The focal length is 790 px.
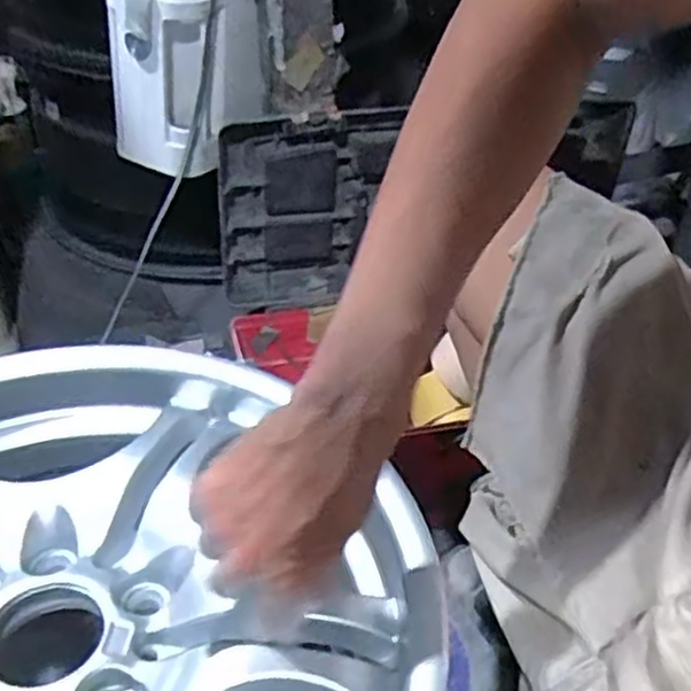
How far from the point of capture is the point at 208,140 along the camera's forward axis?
2.359 feet

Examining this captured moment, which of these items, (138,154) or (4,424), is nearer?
(4,424)

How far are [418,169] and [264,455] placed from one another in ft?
0.519

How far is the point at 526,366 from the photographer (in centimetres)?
51.2

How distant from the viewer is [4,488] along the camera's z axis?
52.9cm

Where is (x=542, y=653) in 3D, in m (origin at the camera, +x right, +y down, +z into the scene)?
(0.113, 0.176, 0.446)

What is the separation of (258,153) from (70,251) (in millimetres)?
490

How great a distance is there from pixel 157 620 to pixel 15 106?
1.000 metres

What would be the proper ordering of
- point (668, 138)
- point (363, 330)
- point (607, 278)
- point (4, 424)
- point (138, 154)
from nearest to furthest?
1. point (363, 330)
2. point (607, 278)
3. point (4, 424)
4. point (138, 154)
5. point (668, 138)

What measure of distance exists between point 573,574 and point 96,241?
853mm

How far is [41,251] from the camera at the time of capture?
109.1 cm

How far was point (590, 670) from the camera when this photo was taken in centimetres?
39.8

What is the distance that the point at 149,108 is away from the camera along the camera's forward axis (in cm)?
68.7

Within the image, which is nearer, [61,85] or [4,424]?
[4,424]

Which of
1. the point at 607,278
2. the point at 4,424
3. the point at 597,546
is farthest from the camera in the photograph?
the point at 4,424

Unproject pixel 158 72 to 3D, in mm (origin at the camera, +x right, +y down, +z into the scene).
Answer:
(-155, -226, 655)

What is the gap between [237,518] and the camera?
15.47 inches

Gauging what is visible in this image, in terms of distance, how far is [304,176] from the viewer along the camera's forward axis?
735 mm

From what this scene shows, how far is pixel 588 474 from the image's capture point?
1.550 feet

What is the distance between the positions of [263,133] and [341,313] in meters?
0.364

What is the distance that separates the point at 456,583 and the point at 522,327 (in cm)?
29.9

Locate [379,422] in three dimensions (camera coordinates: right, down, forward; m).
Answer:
(0.017, 0.038, 0.384)
